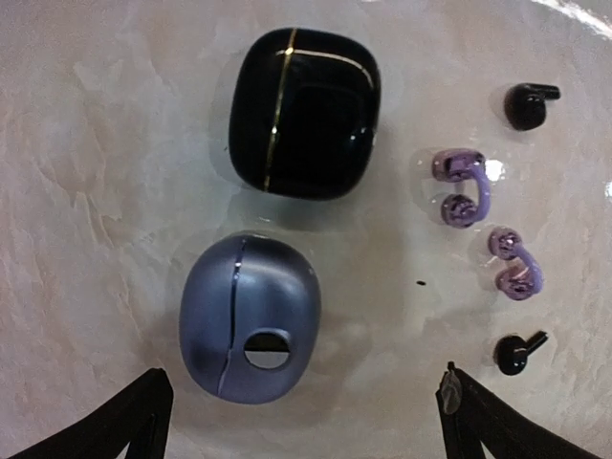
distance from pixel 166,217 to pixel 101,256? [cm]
About 3.8 cm.
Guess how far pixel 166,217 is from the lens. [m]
Around 0.117 m.
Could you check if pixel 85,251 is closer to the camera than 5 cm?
No.
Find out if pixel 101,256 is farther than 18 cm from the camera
No.
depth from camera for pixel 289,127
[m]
Depth: 0.087 m.
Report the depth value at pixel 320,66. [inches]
3.4 in, roughly.
